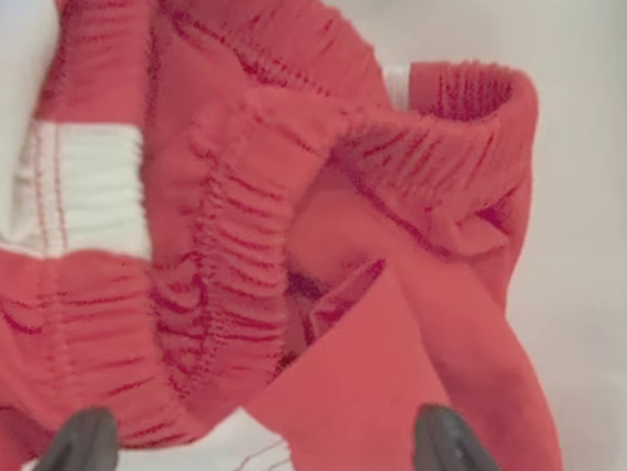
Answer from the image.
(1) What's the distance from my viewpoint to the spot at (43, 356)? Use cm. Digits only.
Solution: 13.0
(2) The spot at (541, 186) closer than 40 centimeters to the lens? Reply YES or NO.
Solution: YES
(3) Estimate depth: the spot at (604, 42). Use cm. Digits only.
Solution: 17.6
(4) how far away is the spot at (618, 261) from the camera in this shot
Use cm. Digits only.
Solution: 19.3
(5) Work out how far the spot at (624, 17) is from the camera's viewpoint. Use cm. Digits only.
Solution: 17.1
